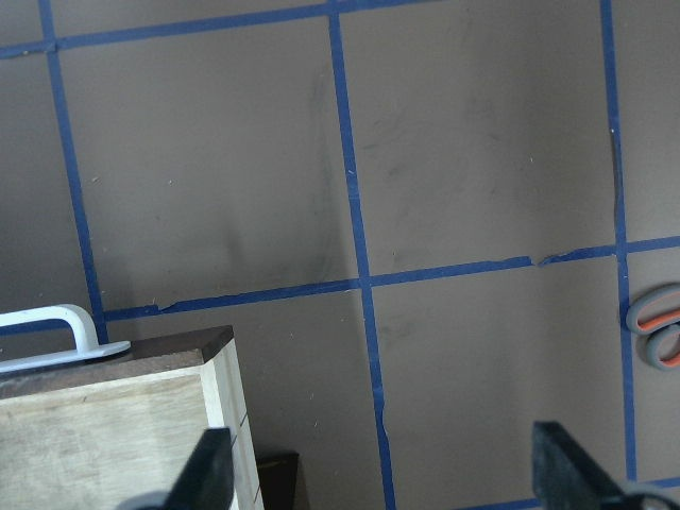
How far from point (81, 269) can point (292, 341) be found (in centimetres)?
20.0

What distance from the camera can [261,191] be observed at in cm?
43.8

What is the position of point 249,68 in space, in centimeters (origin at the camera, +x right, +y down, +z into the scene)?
(-7.9, -16.2, 42.4)

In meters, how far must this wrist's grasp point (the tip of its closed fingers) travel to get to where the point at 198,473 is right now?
0.063

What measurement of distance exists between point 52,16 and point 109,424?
33.8cm

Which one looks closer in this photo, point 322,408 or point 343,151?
point 343,151

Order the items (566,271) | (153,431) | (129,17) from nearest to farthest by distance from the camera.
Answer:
(153,431) < (129,17) < (566,271)

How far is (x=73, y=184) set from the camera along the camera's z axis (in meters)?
0.432

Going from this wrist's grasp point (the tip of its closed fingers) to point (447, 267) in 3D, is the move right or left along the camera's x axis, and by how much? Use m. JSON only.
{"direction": "right", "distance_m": 0.085}

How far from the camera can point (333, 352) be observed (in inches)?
18.05

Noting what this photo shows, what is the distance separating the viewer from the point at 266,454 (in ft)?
1.539

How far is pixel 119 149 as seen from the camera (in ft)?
1.408

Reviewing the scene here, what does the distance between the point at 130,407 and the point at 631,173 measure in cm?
45.7

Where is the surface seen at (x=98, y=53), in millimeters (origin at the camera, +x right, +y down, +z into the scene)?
(-207, -173, 418)

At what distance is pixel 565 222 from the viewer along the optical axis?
1.474 ft

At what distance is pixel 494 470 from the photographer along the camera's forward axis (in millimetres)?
478

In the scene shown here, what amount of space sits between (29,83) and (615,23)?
1.671ft

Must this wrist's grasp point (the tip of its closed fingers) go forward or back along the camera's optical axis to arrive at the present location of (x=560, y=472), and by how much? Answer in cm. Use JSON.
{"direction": "back", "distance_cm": 3.4}

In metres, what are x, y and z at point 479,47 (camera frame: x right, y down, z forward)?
(0.120, -0.182, 0.427)

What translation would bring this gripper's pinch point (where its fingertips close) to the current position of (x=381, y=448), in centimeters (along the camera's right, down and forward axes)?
(2.7, 12.6, 31.1)

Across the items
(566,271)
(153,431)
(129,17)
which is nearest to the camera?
(153,431)

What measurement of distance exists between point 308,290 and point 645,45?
1.209 ft

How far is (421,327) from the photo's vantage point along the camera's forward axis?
45.8 cm

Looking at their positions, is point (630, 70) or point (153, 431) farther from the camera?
point (630, 70)

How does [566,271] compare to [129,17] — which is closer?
[129,17]

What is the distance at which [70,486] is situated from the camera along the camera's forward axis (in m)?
0.336

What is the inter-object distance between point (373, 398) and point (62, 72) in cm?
39.9
